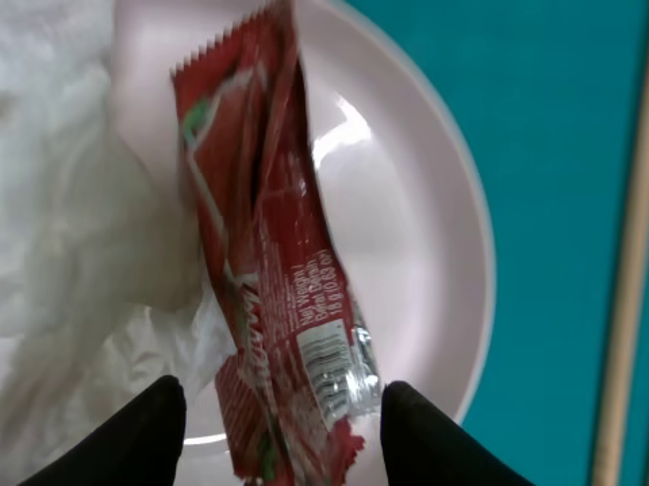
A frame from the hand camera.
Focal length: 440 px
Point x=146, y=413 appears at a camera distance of 0.072 meters.
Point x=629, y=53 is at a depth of 0.157 meters.
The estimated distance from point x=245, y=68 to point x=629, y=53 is 0.134 meters.
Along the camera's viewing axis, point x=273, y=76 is 0.106 meters out.
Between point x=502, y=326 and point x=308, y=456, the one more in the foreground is point x=308, y=456.
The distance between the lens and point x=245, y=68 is 0.106 meters.
